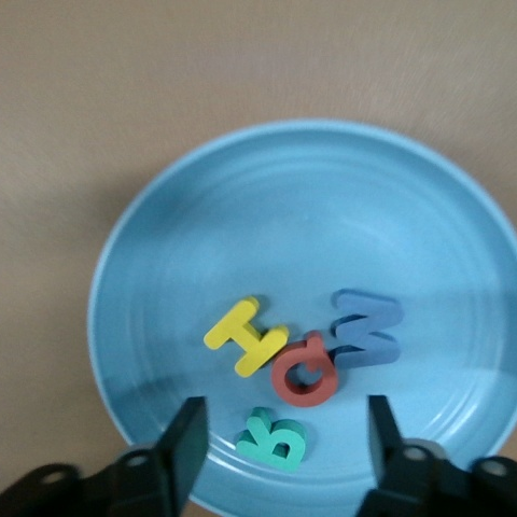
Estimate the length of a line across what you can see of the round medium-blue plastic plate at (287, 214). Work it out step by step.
Real size ≈ 19.4 cm
Edge pixels: (106, 401), (514, 230)
Size in the image = √((514 - 106)² + (401 - 230)²) = 442 px
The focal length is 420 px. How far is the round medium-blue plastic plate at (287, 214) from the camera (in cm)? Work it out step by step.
Distance = focal length · real size / size in the image = 420 · 19.4 / 442 = 18.4 cm
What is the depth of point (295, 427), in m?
0.210
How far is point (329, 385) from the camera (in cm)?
20.0
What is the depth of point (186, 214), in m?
0.182
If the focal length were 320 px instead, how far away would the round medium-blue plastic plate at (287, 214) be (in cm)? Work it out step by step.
Distance = focal length · real size / size in the image = 320 · 19.4 / 442 = 14.0 cm
